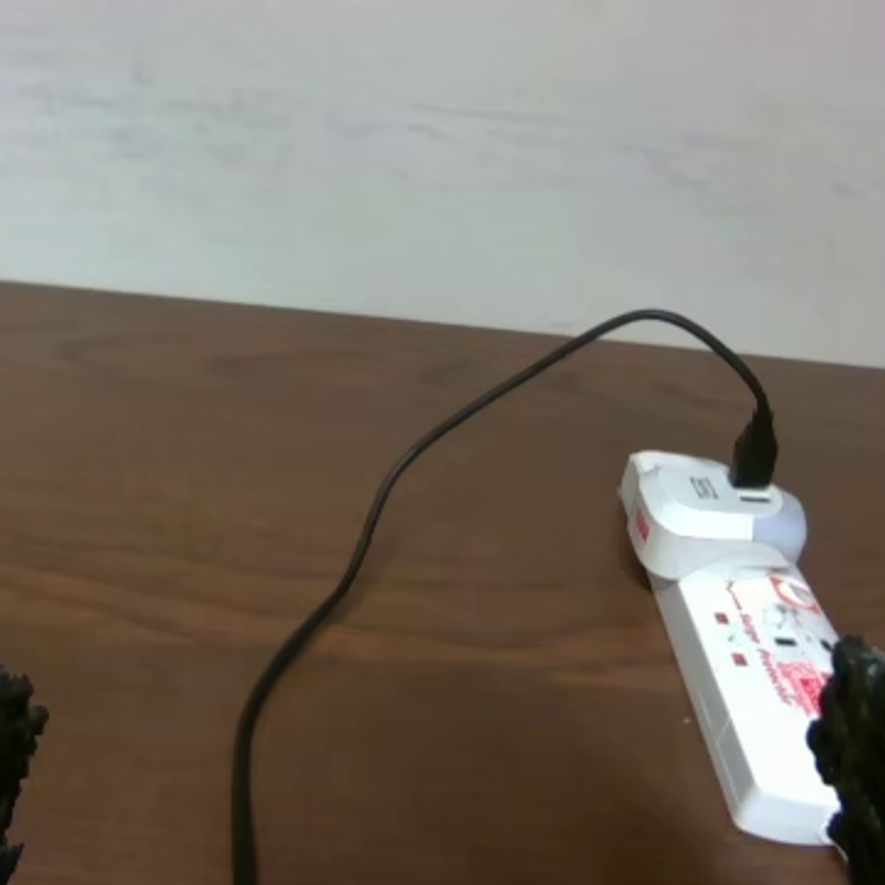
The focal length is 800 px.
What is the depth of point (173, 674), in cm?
30.4
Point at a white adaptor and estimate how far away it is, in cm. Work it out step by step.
Position in the image: (716, 532)
Edges: (678, 666), (825, 617)
Size in the image = √((825 − 678)² + (666 − 617)²) = 155 px
Real size ≈ 6.4 cm
Depth = focal length × real size ÷ size in the image = 800 × 6.4 ÷ 155 = 33.0 cm
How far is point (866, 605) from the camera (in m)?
0.371
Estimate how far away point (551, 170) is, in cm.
56.1
